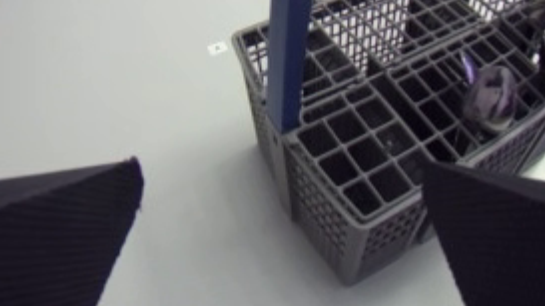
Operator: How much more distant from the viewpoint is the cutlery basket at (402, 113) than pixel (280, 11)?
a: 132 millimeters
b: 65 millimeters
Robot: b
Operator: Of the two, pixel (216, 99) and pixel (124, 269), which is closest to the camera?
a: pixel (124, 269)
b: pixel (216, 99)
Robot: a
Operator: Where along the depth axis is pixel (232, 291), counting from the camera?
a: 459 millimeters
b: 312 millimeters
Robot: b
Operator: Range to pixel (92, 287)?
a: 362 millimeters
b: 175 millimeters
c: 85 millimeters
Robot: c
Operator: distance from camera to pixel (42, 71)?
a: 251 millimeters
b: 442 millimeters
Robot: b
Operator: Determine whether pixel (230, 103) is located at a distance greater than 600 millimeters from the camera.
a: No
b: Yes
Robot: a
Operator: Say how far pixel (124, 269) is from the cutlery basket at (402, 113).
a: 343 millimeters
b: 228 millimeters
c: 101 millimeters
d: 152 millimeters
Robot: b
